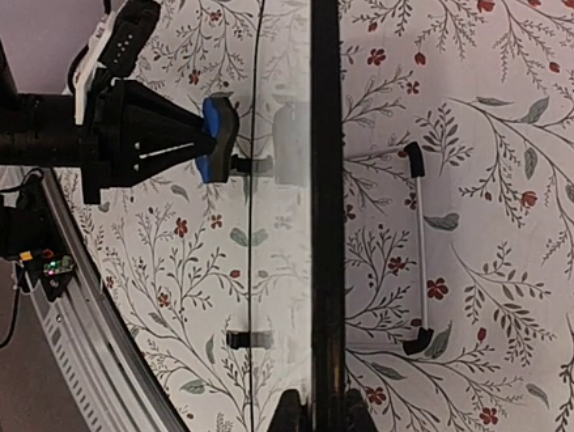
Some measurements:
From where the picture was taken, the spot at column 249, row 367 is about 38.3 centimetres away.
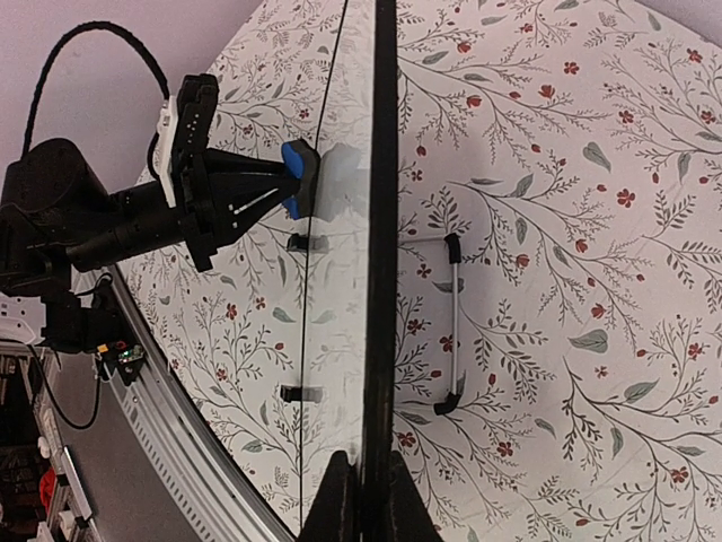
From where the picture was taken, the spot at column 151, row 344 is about 49.4 centimetres away.
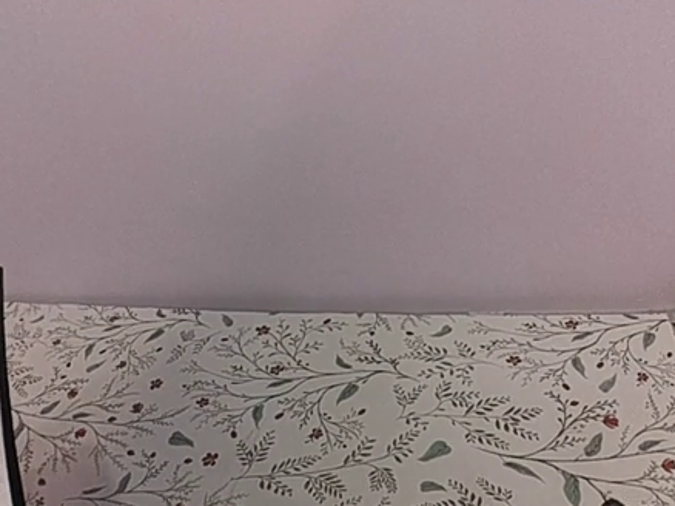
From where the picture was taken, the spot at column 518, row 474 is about 41.2 centimetres away.
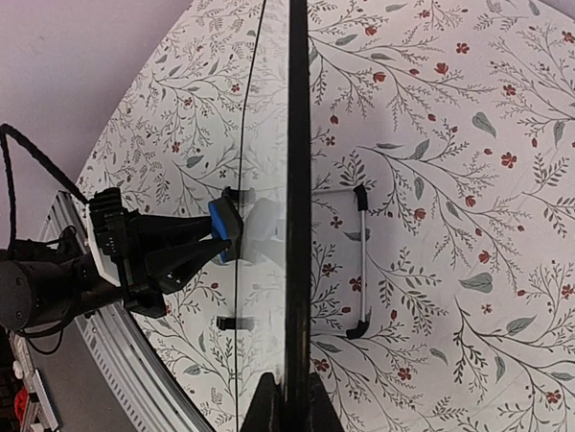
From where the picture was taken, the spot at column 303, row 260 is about 7.5 centimetres away.
